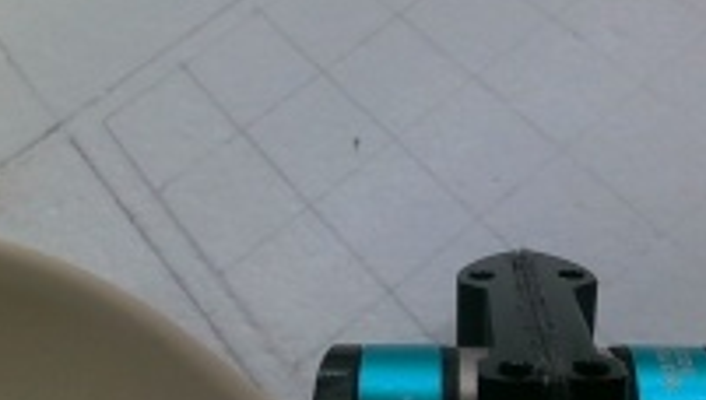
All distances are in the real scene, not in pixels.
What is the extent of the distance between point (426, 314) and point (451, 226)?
16mm

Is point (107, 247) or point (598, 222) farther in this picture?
point (107, 247)

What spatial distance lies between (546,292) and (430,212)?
4.5 centimetres

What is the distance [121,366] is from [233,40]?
3.14 inches

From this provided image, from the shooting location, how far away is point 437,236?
127 mm

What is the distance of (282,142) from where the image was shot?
14.6cm

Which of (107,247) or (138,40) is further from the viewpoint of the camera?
(138,40)

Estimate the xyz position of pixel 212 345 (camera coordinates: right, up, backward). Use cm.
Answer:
(-2.2, -2.4, -12.4)

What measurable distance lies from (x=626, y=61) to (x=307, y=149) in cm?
6.1

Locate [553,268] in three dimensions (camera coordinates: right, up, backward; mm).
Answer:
(25, -9, -92)

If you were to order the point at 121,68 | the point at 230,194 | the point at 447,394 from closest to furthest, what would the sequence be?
the point at 447,394 < the point at 230,194 < the point at 121,68

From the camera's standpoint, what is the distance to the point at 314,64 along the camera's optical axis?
15.5cm

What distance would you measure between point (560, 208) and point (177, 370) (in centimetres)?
6.5

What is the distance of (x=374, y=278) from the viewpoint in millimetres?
126

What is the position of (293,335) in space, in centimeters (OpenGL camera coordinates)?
(-0.9, -2.2, -12.4)

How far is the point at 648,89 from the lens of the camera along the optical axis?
0.133m

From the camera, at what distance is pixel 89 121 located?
16.2 centimetres

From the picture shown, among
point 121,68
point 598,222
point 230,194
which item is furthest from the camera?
point 121,68

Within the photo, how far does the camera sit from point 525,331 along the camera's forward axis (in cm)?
7.9

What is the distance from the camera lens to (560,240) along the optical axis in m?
0.121

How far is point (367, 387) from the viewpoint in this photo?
0.079 m

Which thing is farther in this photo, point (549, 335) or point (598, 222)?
point (598, 222)
